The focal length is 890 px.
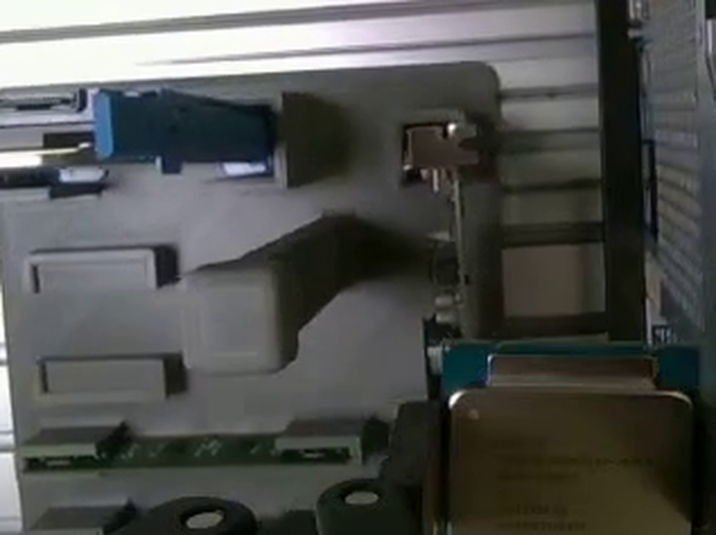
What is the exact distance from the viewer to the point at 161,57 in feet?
1.284

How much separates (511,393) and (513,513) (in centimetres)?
1.9

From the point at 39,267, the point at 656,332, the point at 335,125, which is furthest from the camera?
the point at 39,267

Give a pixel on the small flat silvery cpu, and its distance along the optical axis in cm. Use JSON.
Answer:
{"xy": [568, 490], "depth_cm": 14.1}

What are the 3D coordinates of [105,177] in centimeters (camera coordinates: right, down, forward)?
(-10.6, -3.9, 39.6)

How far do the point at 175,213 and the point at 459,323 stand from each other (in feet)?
0.486

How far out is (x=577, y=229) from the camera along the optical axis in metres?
0.365

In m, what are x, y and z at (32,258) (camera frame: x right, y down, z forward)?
(-0.135, -0.005, 0.397)

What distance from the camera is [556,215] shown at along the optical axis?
0.366 metres

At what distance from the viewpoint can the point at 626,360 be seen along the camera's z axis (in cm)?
14.6

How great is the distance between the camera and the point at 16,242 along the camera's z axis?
40.8 cm

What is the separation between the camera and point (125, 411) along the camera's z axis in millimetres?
411

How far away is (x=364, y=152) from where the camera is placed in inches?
14.67

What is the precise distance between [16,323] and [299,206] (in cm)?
13.6

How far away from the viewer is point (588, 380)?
14.1 cm

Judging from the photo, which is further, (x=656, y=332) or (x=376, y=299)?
(x=376, y=299)

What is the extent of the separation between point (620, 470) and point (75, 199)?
311 mm

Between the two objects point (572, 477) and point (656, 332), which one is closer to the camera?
point (572, 477)
